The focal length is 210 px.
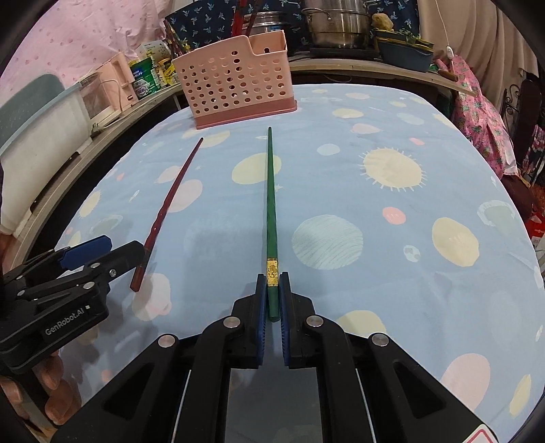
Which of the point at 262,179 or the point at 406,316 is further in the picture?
the point at 262,179

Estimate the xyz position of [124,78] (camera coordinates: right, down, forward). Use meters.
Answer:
(-0.562, -0.566, 0.486)

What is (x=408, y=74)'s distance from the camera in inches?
17.10

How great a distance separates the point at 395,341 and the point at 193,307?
0.130 m

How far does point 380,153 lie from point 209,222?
0.613 ft

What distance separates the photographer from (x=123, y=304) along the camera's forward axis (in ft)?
0.453

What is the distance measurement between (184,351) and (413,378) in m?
0.081

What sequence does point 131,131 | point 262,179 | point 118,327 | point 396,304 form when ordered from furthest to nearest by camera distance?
point 131,131 → point 262,179 → point 118,327 → point 396,304

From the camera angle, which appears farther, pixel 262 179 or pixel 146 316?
pixel 262 179

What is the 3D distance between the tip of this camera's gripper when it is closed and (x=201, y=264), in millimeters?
61

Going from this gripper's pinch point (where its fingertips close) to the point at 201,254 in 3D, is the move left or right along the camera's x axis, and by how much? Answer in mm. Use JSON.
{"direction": "left", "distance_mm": 58}

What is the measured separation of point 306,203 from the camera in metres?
0.170

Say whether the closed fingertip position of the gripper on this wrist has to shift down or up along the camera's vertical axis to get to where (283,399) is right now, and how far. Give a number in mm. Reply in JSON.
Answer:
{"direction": "down", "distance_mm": 54}

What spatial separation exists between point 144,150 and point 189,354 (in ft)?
1.374

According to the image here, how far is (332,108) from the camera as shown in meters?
0.294

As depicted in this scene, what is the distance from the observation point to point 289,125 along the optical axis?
271mm

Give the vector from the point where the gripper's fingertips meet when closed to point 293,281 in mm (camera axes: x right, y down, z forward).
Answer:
(11, -4, 1)

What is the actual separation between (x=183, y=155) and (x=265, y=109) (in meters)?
0.152

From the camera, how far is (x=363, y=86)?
1.235 feet

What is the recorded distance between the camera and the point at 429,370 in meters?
0.073

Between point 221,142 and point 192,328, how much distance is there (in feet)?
0.789

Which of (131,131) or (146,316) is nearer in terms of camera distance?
(146,316)

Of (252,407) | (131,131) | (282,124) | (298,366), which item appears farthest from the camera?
(131,131)

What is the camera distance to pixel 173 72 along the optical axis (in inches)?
30.37

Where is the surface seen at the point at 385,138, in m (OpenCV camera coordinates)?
(0.134, -0.109, 0.213)

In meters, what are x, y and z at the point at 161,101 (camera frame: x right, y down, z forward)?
(-0.344, -0.391, 0.493)

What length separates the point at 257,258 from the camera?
146 mm
